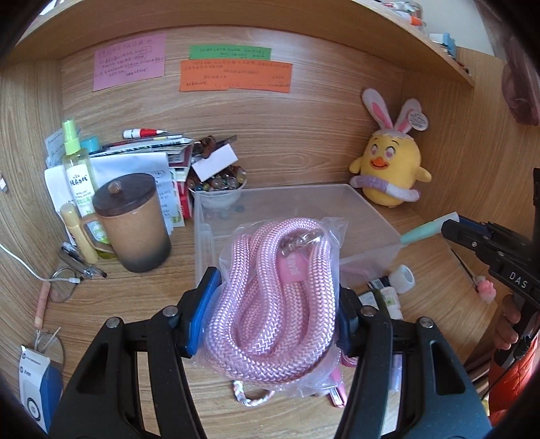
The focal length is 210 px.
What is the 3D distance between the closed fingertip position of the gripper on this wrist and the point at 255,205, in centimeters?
19.6

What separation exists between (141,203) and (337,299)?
21.3 cm

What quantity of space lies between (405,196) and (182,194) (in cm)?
41.5

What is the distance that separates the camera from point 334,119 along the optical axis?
1.368 ft

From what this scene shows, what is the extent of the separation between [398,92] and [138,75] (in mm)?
599

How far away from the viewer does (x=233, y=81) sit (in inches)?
12.36

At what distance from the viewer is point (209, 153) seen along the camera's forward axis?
0.301 metres

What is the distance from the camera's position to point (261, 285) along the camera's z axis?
0.094 meters

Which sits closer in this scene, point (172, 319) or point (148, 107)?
point (172, 319)

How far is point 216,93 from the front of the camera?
0.318 m

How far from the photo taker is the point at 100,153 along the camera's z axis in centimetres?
21.2

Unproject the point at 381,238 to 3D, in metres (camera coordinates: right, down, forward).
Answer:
(0.164, 0.029, 0.278)

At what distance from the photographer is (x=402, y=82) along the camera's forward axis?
1.245 feet

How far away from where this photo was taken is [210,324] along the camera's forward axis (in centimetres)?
8.2

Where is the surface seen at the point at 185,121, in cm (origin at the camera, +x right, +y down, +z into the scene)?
(-15.8, -18.0, 33.1)

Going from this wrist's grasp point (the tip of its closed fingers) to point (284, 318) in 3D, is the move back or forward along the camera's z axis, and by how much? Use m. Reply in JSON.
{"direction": "back", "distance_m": 0.042}

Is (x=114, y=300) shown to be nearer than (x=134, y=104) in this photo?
Yes

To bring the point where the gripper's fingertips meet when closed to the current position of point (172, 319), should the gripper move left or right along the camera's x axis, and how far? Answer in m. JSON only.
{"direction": "left", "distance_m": 0.039}

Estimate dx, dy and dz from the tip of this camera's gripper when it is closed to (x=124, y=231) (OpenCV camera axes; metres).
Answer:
(-0.168, -0.021, 0.066)

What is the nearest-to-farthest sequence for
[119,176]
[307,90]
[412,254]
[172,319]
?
1. [172,319]
2. [119,176]
3. [412,254]
4. [307,90]

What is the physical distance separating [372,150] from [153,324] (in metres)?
0.489

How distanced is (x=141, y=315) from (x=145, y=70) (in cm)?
38.3

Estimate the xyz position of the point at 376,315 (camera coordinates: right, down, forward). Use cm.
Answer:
(4.3, 3.9, 7.0)

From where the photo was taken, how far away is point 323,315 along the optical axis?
0.083 metres

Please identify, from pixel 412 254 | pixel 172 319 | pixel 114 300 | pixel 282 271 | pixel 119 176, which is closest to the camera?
pixel 172 319

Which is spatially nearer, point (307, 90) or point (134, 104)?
point (134, 104)

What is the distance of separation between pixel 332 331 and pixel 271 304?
0.101ft
